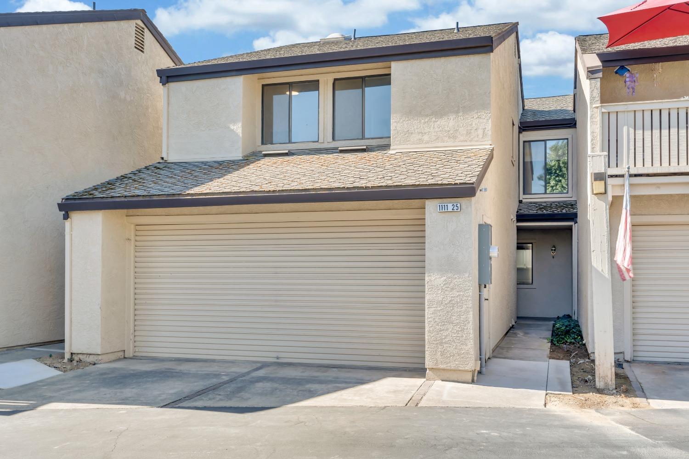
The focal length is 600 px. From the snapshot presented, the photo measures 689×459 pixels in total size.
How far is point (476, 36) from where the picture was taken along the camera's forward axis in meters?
11.4

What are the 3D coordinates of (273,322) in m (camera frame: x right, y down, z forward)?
(-1.31, 1.72, 11.03)

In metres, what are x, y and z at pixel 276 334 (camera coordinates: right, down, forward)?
(-1.26, 1.94, 11.01)

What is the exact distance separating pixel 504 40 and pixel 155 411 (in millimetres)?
10553

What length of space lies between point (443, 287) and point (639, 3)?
18.5 ft

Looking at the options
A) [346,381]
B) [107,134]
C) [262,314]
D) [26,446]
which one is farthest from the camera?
[107,134]

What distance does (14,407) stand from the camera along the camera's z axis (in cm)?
820

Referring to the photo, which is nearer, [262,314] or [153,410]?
[153,410]

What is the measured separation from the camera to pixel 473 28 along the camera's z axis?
14.7 metres

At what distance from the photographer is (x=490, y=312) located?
11.2 m

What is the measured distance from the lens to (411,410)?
7559mm

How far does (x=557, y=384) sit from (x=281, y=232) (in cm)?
535

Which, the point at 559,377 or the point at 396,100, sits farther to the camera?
the point at 396,100

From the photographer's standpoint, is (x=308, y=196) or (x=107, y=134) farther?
(x=107, y=134)

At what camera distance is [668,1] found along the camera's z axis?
912 cm

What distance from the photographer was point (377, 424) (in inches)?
272

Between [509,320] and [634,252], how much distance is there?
15.3ft

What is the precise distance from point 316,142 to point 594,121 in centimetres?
574

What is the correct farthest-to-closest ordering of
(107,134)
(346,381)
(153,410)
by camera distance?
(107,134)
(346,381)
(153,410)

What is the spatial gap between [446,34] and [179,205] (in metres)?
7.79

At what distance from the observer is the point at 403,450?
5.93 meters

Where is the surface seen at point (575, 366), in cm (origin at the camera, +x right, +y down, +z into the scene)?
(408, 241, 1049)

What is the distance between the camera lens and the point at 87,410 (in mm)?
7965
